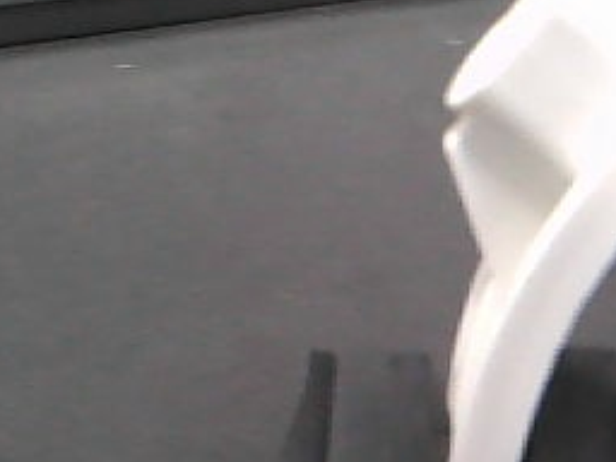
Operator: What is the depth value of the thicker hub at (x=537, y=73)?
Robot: 10.8cm.
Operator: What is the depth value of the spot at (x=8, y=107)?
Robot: 106.5cm.
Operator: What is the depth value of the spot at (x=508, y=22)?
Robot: 11.4cm.
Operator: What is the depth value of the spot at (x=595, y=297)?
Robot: 65.6cm.
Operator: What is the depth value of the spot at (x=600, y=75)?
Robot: 10.5cm.
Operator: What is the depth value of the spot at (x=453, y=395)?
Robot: 10.2cm.
